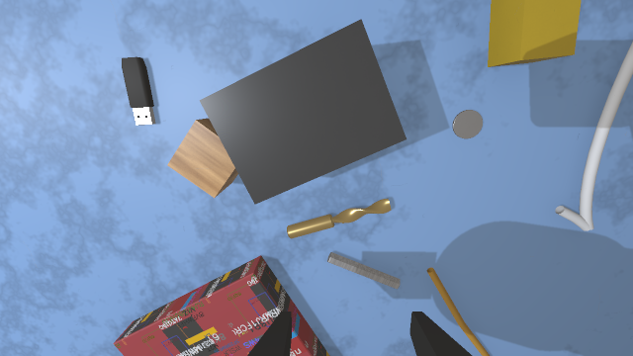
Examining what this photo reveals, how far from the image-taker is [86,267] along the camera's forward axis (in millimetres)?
241

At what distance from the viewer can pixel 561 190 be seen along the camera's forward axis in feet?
0.683

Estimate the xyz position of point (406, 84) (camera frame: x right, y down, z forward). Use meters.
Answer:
(0.060, -0.063, 0.194)

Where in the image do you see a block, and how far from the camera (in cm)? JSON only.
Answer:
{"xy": [306, 114], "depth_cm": 13.4}

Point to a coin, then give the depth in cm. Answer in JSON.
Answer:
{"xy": [467, 124], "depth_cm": 19.7}

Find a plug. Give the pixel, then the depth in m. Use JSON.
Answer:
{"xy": [138, 90], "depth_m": 0.194}

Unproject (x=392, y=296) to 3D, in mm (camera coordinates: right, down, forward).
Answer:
(63, 98, 237)

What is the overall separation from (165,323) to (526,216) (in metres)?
0.286

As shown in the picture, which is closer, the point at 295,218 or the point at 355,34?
the point at 355,34

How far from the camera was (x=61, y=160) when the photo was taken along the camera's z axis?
21.7 cm

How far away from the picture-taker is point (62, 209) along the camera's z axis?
228 mm

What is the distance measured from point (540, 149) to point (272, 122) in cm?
19.0

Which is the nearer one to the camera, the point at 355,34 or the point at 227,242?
the point at 355,34

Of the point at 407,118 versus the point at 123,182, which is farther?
the point at 123,182

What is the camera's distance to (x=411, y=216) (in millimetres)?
218

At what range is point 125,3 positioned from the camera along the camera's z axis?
18.7 centimetres

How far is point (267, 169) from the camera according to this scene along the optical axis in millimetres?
142

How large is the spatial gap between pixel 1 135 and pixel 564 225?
1.400 ft

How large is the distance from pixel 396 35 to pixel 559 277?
8.85 inches

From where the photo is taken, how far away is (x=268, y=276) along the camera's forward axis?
22.4 centimetres

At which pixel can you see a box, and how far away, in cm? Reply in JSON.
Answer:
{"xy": [221, 318], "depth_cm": 21.8}
